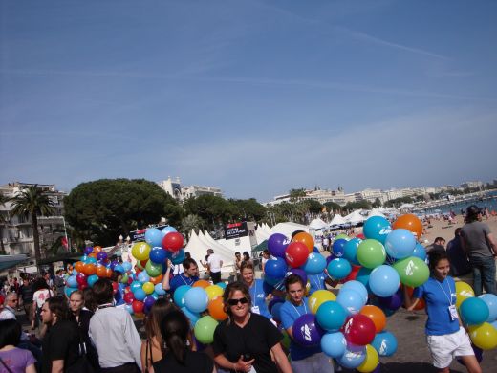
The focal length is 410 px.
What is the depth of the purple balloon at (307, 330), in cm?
366.6
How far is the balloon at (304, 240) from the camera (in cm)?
559.4
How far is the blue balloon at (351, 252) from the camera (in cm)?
515.6
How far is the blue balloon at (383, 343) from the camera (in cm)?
422.3
